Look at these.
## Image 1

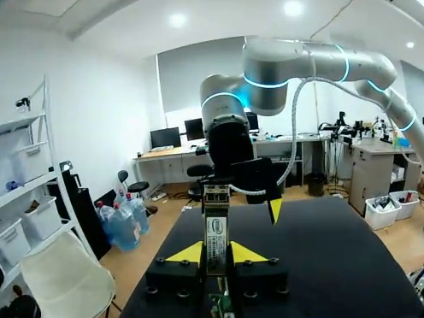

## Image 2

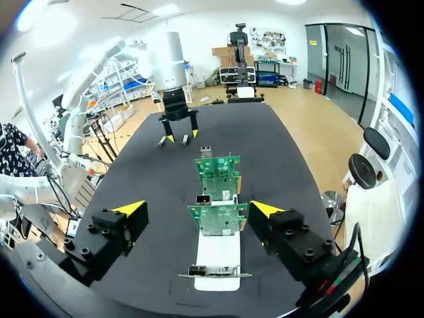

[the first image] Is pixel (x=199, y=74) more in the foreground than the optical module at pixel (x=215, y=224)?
no
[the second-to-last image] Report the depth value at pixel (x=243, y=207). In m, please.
0.70m
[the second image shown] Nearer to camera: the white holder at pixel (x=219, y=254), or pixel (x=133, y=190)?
the white holder at pixel (x=219, y=254)
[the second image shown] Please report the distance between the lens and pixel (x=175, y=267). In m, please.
0.20m
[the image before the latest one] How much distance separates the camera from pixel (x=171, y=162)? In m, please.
3.39m
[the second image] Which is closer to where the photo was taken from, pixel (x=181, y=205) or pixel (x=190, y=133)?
pixel (x=181, y=205)
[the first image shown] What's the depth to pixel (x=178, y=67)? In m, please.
2.99m
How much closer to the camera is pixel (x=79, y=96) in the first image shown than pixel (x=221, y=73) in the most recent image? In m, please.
0.98m
